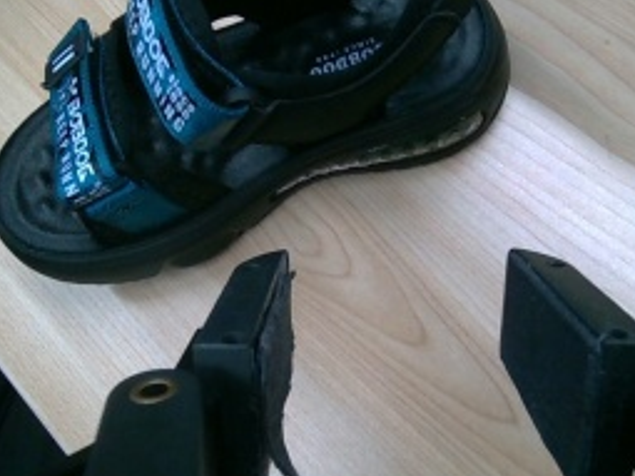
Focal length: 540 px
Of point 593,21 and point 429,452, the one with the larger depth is point 593,21.
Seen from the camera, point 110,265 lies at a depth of 18.9 centimeters.
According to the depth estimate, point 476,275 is 19.1 centimeters from the camera.
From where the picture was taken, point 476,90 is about 18.3 centimeters away.
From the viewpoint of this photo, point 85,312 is 21.5 centimeters away.
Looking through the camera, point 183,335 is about 20.5 centimeters away.
